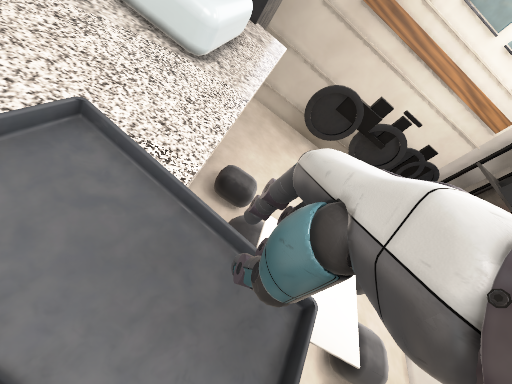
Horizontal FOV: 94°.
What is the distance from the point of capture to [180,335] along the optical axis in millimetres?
318

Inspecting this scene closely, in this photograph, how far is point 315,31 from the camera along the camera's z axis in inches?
87.76

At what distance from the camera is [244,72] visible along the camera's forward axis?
2.948 feet

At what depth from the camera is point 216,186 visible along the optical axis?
1.604 m

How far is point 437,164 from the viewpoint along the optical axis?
2.756m

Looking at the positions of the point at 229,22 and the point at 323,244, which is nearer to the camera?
the point at 323,244

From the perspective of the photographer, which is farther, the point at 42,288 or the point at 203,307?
the point at 203,307

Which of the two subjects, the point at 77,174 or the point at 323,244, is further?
the point at 77,174

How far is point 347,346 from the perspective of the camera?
1.532 ft

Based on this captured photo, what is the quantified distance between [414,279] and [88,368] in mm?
339

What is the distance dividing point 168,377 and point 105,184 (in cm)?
28.3

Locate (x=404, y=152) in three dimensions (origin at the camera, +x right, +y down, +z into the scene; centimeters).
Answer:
(147.9, -39.3, 237.6)

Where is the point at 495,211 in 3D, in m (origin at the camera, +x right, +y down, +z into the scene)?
(0.066, 0.005, 0.066)

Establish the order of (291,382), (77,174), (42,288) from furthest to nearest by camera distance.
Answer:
(77,174) → (291,382) → (42,288)

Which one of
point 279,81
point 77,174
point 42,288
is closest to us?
point 42,288

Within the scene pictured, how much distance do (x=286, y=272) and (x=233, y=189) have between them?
147.9 centimetres

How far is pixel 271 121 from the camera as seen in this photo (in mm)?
2711

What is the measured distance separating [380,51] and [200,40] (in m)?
2.146

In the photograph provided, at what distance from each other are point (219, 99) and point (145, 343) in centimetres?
61.9

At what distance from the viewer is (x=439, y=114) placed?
241.7 centimetres

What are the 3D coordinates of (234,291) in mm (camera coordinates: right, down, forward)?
(-35, 163, 391)

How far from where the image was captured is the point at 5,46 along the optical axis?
0.424 metres

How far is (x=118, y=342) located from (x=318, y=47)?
105.34 inches
